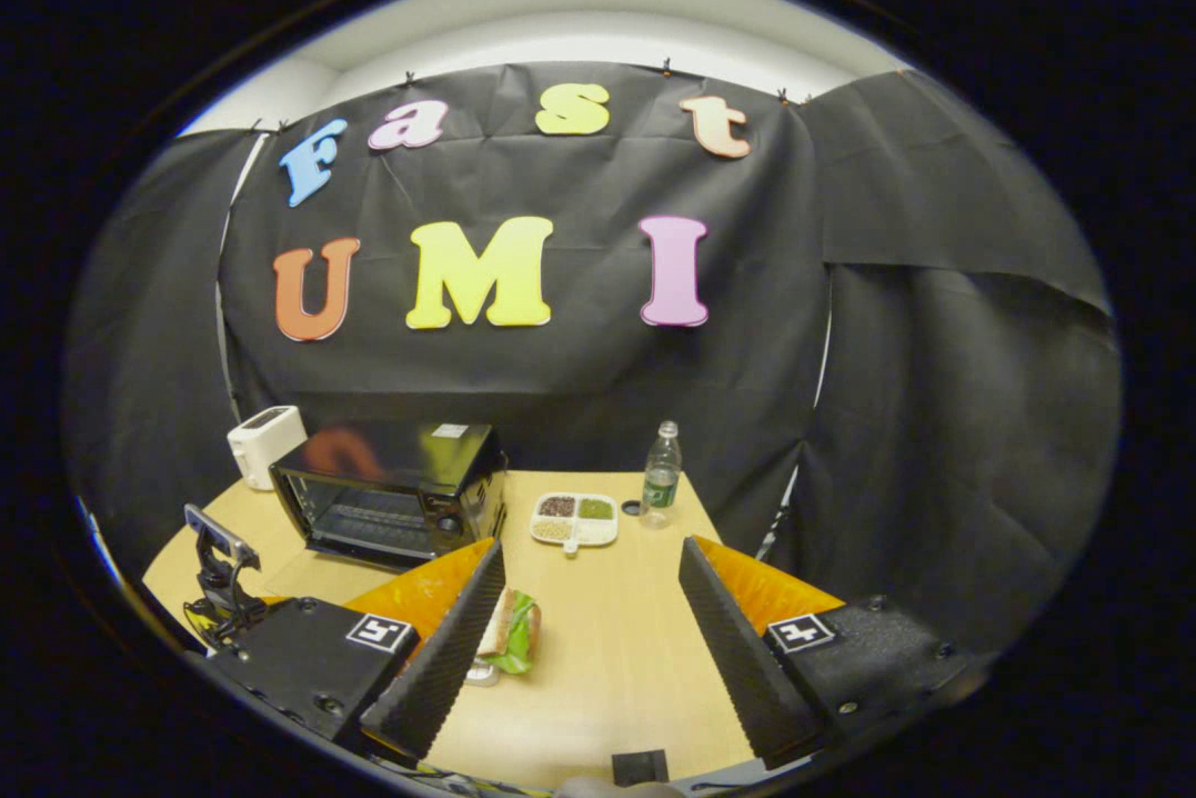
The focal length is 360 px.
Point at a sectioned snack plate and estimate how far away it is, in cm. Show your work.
Location: (576, 516)
Edge pixels: (531, 516), (618, 520)
Span in pixels = √((618 − 531)² + (520 − 516)²) = 87 px
Actual span ≈ 16.2 cm
Distance = focal length × actual span / span in pixels = 360 × 16.2 / 87 = 67.0 cm
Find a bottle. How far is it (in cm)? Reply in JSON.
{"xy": [665, 455], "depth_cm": 58.5}
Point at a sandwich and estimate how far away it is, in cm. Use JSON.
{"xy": [512, 632], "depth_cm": 27.8}
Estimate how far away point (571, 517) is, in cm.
64.0
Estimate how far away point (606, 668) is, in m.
0.33
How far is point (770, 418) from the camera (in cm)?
85.1
